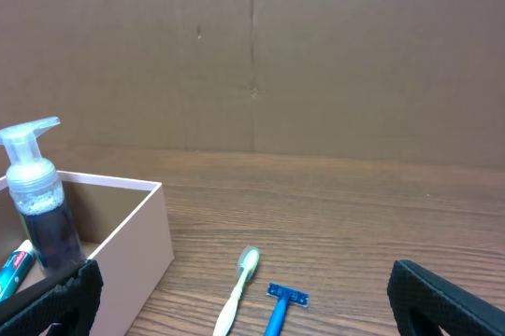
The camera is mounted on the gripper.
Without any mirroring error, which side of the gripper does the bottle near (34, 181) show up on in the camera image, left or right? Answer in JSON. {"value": "left"}
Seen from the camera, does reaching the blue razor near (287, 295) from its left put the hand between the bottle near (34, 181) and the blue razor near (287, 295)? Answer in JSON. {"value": "yes"}
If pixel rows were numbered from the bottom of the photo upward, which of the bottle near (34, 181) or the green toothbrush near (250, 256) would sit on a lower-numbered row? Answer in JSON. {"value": "the green toothbrush"}
